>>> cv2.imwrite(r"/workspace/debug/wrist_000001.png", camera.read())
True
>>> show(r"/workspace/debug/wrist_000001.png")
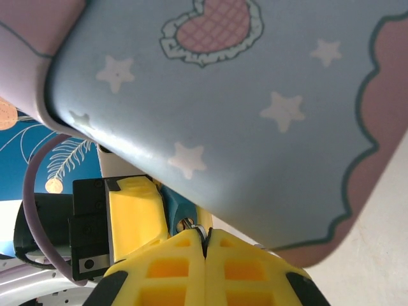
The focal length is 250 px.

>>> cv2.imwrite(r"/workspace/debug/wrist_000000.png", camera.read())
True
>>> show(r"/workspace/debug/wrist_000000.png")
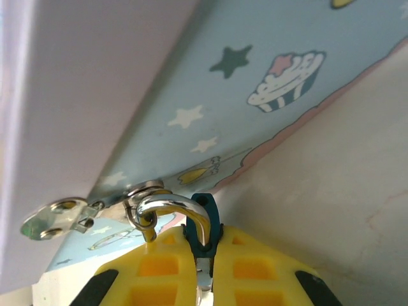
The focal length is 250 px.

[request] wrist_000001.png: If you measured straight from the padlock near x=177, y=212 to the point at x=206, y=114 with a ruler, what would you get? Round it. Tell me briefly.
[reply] roughly 7 centimetres
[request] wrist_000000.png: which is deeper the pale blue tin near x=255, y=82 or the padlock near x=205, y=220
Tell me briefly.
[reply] That's the padlock.
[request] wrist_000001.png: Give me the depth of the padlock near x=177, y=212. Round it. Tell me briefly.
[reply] The camera is 11 centimetres from the padlock near x=177, y=212.
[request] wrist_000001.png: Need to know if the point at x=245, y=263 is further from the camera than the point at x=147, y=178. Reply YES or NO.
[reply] NO.
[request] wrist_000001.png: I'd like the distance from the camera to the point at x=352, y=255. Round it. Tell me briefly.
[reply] Close to 17 centimetres.
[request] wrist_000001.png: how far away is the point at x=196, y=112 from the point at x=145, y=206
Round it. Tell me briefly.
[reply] Straight line: 8 centimetres.
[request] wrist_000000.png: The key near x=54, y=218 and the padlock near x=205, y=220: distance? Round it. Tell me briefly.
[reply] That's roughly 4 centimetres.
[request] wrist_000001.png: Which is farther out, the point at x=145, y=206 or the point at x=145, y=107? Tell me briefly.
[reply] the point at x=145, y=206
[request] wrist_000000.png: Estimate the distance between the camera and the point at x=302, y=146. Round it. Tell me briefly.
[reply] Somewhere near 8 centimetres.
